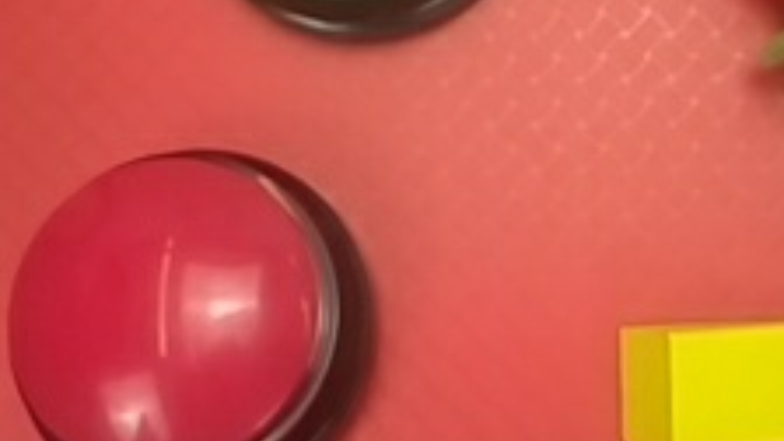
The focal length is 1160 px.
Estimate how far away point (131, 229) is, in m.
0.25
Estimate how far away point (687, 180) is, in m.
0.29
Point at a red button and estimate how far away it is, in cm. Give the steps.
Pixel: (169, 302)
Edge pixels: (12, 315), (330, 315)
Size in pixels = 330 - 12 = 318 px
Real size ≈ 7.2 cm
Depth = focal length * real size / size in pixels = 1160 * 7.2 / 318 = 26.3 cm
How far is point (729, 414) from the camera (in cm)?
26.7
